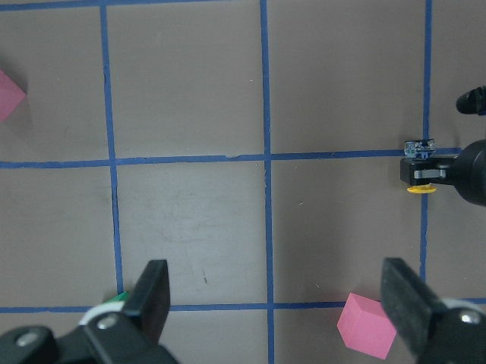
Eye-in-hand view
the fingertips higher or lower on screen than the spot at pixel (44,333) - Higher.
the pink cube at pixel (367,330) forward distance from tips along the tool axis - 30 cm.
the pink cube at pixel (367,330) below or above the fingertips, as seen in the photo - Below.
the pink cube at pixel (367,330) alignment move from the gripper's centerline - 15 cm right; 24 cm down.
